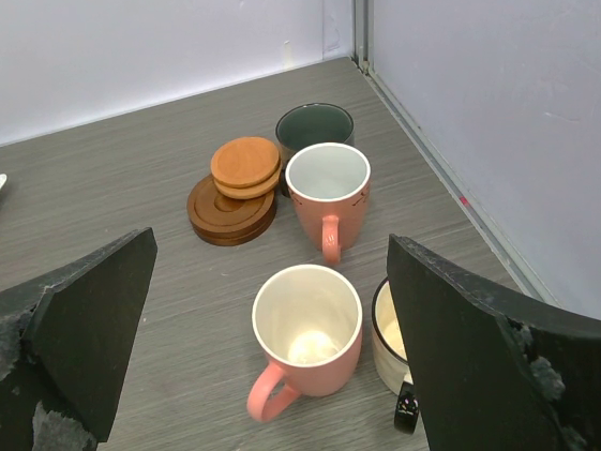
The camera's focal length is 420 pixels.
1. A rope from the camera is just long enough to reach the beige mug @ x=392, y=365. Would it reach the dark green mug @ x=315, y=123 too?
no
2. To keep a napkin apart from the beige mug @ x=392, y=365, which side of the photo, right or left, should it be placed on?
left
3. Swinging the camera left or right would put the beige mug @ x=392, y=365 closer to the centre of view. Which is it?
right
